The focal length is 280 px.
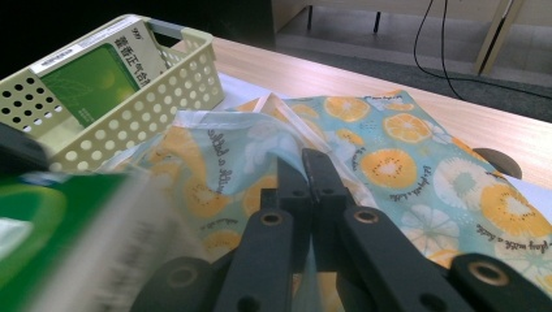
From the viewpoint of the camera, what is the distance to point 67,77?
1.101 feet

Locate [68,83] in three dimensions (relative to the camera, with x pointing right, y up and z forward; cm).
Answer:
(-25.0, 8.7, 33.9)

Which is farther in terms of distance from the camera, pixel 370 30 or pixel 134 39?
pixel 370 30

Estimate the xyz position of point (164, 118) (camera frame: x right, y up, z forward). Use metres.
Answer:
(-0.123, 0.041, 0.313)

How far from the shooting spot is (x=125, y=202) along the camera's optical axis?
93 mm

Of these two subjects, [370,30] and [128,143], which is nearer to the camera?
[128,143]

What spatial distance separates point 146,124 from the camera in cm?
29.8

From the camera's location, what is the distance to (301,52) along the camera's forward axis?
1682mm

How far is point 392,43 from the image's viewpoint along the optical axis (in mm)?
1545

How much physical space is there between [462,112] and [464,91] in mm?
1129

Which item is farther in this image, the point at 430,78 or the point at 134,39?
the point at 430,78

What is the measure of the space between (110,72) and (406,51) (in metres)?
1.503

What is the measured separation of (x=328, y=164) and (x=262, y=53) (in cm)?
40.8

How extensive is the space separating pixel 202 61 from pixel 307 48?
1.498 metres

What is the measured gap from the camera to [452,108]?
1.052 feet

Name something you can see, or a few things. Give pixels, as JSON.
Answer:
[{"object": "fruit-print bag", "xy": [417, 161]}]

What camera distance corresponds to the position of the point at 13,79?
1.146ft

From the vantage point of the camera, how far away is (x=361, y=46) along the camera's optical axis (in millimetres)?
1597
